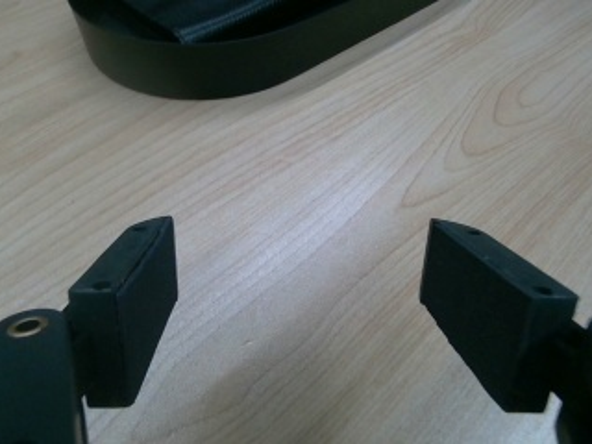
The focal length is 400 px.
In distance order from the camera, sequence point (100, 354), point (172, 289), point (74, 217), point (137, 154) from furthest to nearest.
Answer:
point (137, 154), point (74, 217), point (172, 289), point (100, 354)

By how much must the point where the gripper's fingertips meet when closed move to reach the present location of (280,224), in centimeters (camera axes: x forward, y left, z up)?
(4.7, 0.6, 0.6)

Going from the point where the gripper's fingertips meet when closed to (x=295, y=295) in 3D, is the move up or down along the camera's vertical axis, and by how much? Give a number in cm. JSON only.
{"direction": "down", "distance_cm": 1.8}

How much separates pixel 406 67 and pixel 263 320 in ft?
0.549

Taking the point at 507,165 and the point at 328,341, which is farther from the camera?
the point at 507,165

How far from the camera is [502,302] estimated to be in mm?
76

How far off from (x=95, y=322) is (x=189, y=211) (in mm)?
100

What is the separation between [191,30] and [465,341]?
193mm

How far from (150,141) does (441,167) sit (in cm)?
13.4

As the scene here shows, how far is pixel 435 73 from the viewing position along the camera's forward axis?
0.744 ft

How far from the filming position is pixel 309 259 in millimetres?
153

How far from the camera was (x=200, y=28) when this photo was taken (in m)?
0.206

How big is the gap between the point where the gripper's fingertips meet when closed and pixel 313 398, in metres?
0.048

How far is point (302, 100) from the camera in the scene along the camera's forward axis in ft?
0.681

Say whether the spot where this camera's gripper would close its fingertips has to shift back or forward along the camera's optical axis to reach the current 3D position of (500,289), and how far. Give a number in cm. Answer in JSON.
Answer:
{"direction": "back", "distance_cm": 3.7}

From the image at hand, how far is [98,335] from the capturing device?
2.56 inches

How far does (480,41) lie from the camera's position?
0.814ft

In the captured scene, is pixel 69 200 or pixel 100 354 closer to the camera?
pixel 100 354

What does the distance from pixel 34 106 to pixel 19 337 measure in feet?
0.598

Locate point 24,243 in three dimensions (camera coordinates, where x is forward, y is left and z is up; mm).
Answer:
(148, 106, -8)

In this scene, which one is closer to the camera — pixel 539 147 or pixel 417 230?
pixel 417 230

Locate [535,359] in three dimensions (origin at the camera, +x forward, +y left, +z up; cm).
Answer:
(7.2, -4.1, -2.4)

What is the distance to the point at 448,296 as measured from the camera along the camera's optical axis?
9.3 cm

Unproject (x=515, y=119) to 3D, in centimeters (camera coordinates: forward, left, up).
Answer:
(20.7, -10.7, 5.1)

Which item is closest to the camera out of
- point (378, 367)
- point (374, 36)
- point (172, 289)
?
point (172, 289)

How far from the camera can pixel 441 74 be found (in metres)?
0.226

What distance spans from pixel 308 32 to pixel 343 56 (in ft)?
0.121
